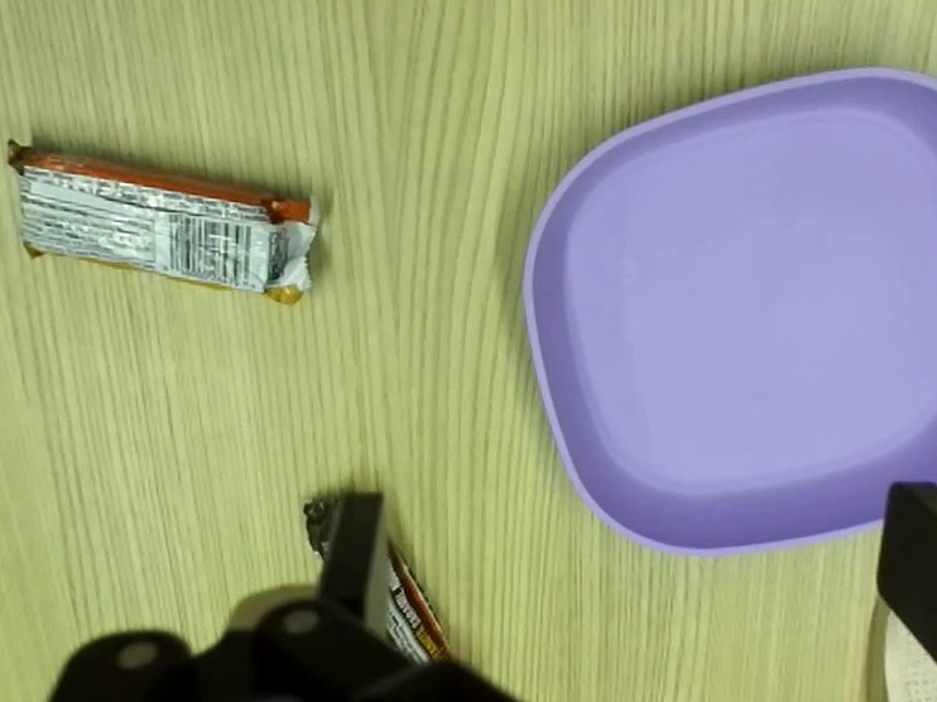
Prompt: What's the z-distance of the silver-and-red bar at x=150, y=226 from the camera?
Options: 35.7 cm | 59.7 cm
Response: 35.7 cm

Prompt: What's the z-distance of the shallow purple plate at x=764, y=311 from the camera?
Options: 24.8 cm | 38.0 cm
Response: 38.0 cm

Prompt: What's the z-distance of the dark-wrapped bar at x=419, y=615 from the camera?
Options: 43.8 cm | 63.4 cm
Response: 43.8 cm

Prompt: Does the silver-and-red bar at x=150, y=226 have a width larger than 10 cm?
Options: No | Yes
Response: No

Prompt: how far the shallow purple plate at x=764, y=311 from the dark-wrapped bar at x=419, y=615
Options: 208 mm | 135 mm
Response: 208 mm

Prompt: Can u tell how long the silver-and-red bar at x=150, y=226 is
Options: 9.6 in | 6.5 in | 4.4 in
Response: 4.4 in

